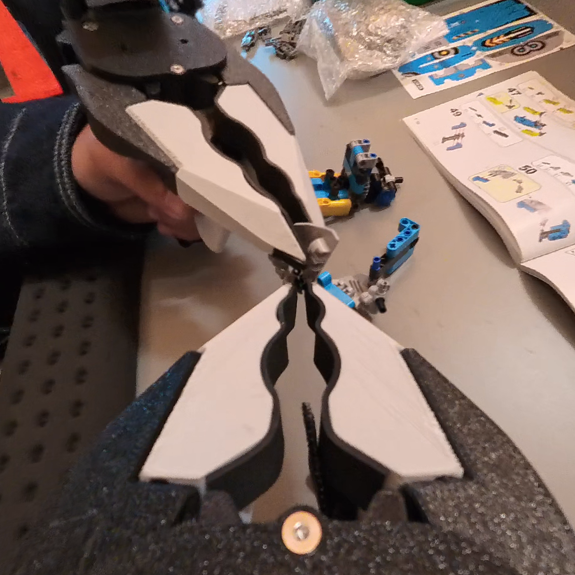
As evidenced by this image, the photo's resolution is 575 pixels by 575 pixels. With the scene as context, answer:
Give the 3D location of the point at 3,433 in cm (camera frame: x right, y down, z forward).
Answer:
(-17.9, 9.4, 21.3)

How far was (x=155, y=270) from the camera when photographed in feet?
0.96

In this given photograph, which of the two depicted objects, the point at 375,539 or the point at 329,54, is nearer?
the point at 375,539

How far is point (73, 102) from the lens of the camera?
0.25 metres

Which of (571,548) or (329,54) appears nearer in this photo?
(571,548)

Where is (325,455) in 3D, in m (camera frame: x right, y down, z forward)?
(0.009, 0.038, 0.070)

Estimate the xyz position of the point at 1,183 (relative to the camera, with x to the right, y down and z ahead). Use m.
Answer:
(-0.199, -0.071, 0.255)

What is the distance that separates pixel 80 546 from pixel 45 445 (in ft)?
0.64

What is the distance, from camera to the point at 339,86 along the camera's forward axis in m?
0.38

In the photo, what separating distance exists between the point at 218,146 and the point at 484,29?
0.38 meters

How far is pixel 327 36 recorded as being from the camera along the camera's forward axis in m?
0.36

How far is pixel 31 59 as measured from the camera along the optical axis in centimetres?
183.3

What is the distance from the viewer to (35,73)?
1799 mm

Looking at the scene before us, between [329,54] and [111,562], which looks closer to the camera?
[111,562]

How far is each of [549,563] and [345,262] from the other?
21.6 cm

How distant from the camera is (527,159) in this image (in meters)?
0.25

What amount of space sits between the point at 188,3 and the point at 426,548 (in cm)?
49.9

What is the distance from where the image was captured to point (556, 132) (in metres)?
0.26

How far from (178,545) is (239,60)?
0.22m

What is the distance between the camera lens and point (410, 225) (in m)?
0.23

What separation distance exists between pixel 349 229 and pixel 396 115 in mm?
145
